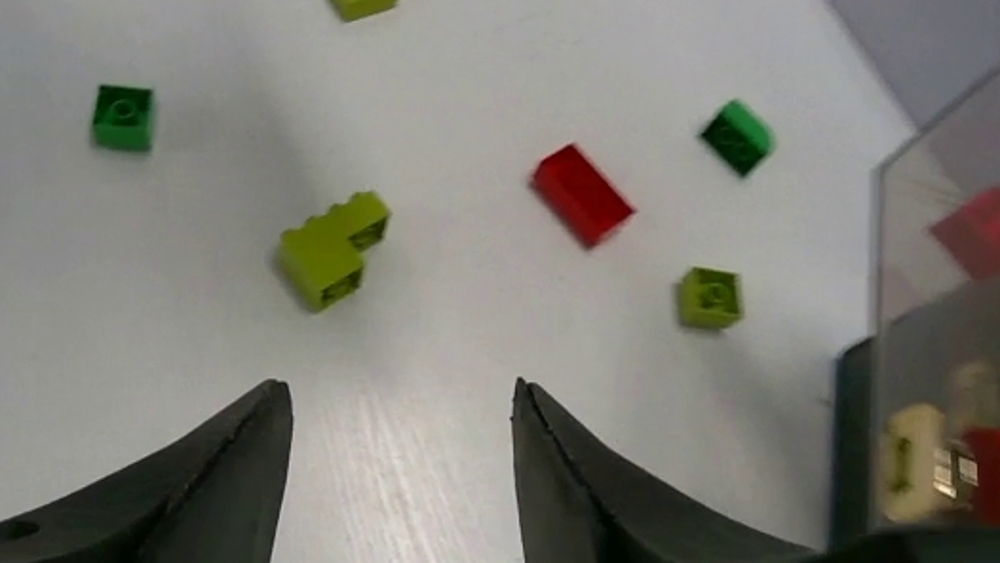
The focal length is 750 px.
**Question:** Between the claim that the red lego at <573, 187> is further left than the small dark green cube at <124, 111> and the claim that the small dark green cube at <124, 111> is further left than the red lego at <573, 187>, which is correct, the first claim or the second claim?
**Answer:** The second claim.

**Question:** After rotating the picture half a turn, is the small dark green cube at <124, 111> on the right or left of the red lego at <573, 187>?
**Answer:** Right.

